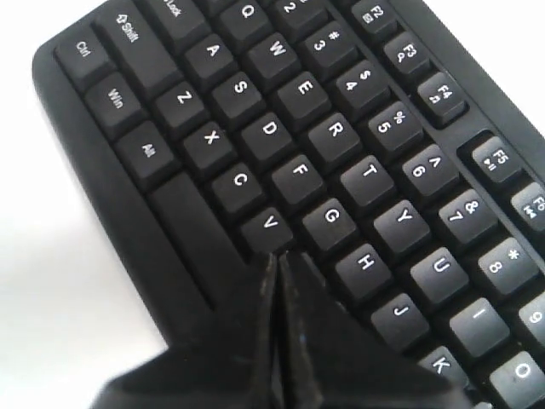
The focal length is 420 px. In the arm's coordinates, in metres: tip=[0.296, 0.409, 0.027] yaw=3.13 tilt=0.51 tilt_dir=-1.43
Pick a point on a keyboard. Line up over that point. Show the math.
Keyboard: pixel (232, 129)
Going straight down, the gripper lands at: (280, 297)
Error right in the picture ≈ -0.019 m
Error up in the picture ≈ 0.058 m
Picture right, in the arm's axes = (cos(yaw), sin(yaw)) = (cos(3.13), sin(3.13)) = (-1.000, 0.012)
Picture up, in the arm's axes = (-sin(yaw), cos(yaw)) = (-0.012, -1.000)
Move = error right × picture right + error up × picture up = -0.019 × (-1.000, 0.012) + 0.058 × (-0.012, -1.000) = (0.018, -0.058) m
Target = tip + move = (0.296, 0.409) + (0.018, -0.058) = (0.314, 0.351) m
Distance to move = √(0.018² + (-0.058)²) = 0.061 m
Lined up before the move (within 0.02 m)? 0.061 ≥ 0.02, so no
